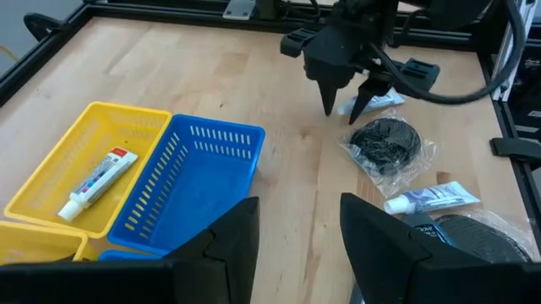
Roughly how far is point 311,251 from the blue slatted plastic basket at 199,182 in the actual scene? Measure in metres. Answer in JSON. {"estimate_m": 0.150}
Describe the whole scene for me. A light wooden tabletop with a black frame holds yellow and blue plastic baskets on the left and some tubes and bagged black items on the right. One white tube lies in a yellow basket. A black robot gripper reaches in from the top, and two dark gripper fingers show at the bottom.
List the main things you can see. Yellow and blue baskets, tubes, bagged black items, robot arms, wooden table
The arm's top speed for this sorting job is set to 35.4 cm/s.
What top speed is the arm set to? 35.4 cm/s
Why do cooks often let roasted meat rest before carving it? Resting helps the meat hold on to more of its juices when it is cut.
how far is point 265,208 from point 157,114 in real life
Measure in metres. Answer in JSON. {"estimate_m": 0.166}
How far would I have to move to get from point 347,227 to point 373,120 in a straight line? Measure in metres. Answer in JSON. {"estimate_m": 0.310}
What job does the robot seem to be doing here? Sorting small items into baskets
